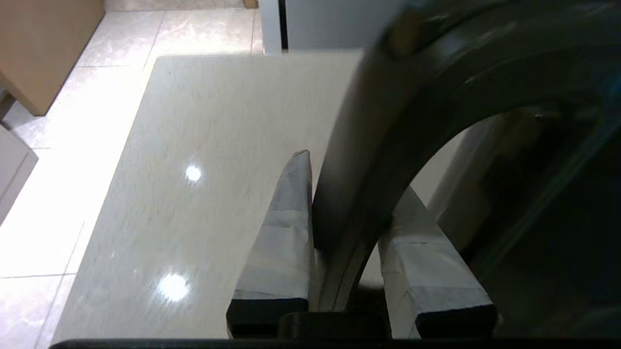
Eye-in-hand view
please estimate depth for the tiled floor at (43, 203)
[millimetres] approximately 1288 mm
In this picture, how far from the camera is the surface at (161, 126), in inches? approximately 15.3 in
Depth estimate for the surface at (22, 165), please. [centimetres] approximately 130.6 cm
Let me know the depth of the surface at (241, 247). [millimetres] approximately 299 mm
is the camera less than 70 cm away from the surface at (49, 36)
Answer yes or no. no
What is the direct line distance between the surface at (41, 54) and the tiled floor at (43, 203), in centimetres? approximately 82.0 cm
